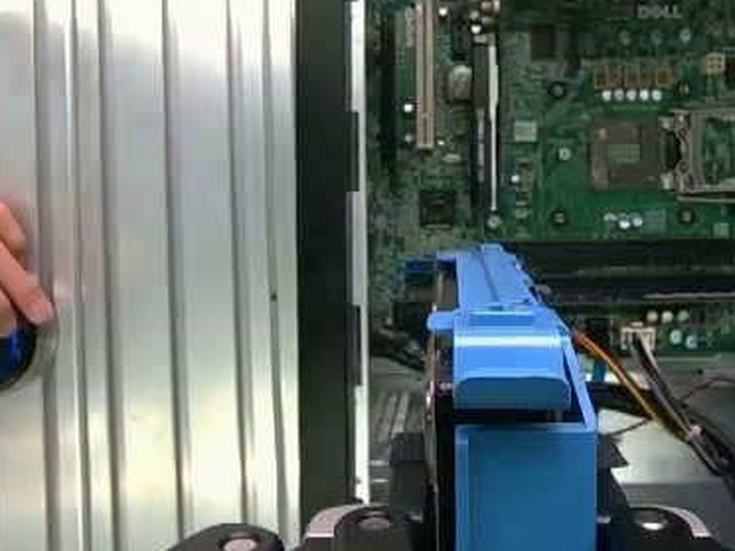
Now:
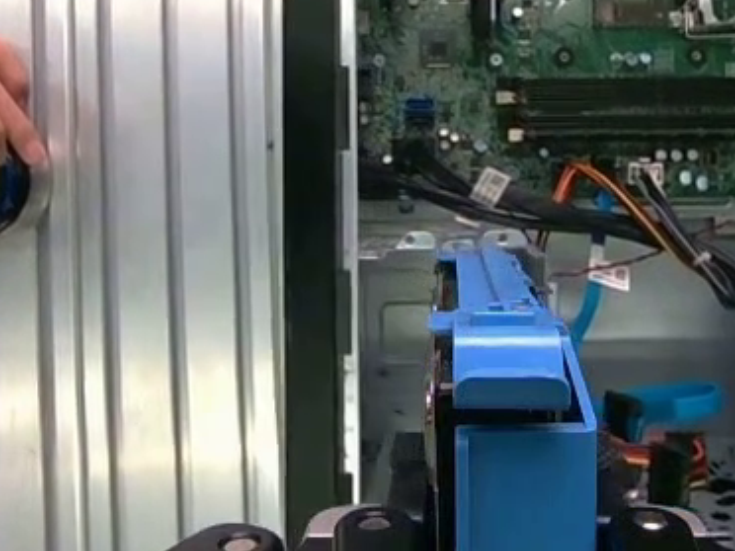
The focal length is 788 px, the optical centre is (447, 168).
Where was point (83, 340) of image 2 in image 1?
[89, 486]
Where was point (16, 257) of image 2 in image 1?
[22, 404]
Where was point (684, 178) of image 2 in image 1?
[674, 337]
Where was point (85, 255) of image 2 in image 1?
[91, 403]
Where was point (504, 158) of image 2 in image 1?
hidden
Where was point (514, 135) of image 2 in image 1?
hidden
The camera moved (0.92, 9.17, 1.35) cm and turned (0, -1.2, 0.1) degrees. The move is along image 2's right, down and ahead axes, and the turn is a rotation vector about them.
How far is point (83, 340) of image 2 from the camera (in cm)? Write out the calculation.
Same point in image 1: (89, 486)
Lens distortion: small
With the camera's turn undone = (89, 486) rotated by (0, 1.2, -0.1) degrees = (109, 484)
Disparity in y = 484 - 340 = 144 px
Pixels from centre = 484 - 168 = 316 px
Depth = (focal length · move down - pixels from centre · move ahead) / disparity = (788 · 9.17 - 316 · 1.35) / 144 = (7225.96 - 426.6) / 144 = 6799.36 / 144 = 47.2 cm
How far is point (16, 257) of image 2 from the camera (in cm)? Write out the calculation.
Same point in image 1: (22, 404)
Lens distortion: small
With the camera's turn undone = (22, 404) rotated by (0, 1.2, -0.1) degrees = (43, 402)
Disparity in y = 402 - 257 = 145 px
Pixels from centre = 402 - 168 = 234 px
Depth = (focal length · move down - pixels from centre · move ahead) / disparity = (788 · 9.17 - 234 · 1.35) / 145 = (7225.96 - 315.9) / 145 = 6910.06 / 145 = 47.7 cm
